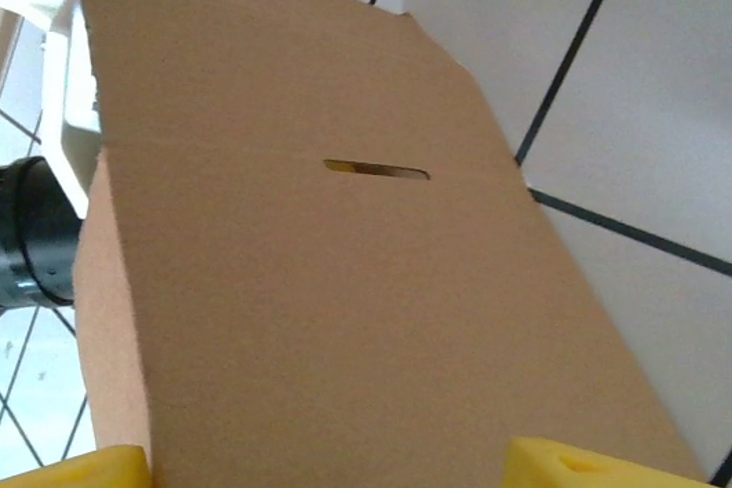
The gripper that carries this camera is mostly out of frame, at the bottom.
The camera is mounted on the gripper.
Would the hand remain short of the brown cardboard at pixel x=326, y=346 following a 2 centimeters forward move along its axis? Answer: Yes
